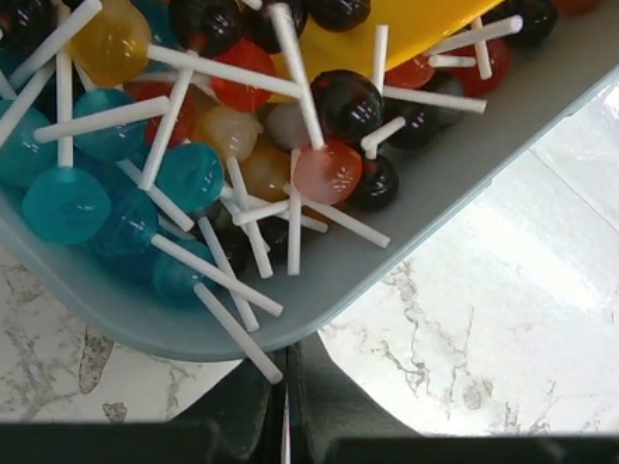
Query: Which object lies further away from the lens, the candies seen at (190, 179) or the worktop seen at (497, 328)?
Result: the worktop
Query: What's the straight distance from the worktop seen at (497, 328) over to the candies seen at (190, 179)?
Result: 13.3 cm
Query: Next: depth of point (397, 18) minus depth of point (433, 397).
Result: -7.1 cm
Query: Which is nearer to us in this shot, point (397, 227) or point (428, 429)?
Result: point (397, 227)
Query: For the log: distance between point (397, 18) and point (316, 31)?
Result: 1.8 cm
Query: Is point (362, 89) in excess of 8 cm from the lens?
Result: yes
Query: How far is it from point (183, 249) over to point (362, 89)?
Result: 4.8 cm
